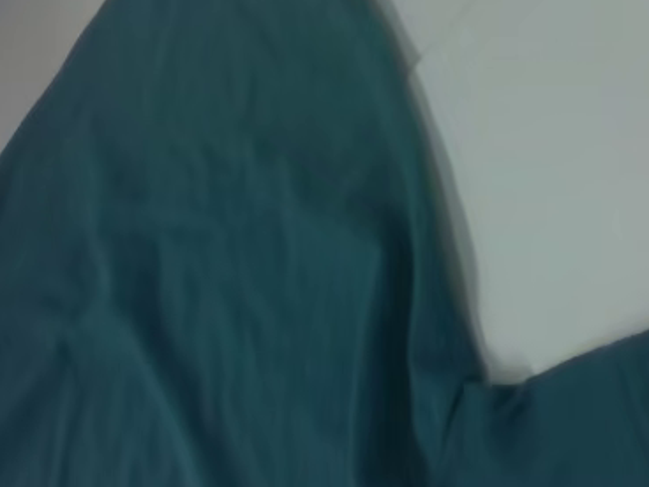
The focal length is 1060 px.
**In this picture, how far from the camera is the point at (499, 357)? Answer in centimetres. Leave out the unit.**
29.9

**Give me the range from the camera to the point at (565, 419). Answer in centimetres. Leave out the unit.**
26.5

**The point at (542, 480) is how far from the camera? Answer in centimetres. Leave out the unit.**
26.5

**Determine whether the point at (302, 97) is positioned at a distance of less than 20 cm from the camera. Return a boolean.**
False

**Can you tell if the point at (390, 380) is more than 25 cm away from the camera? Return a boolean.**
True

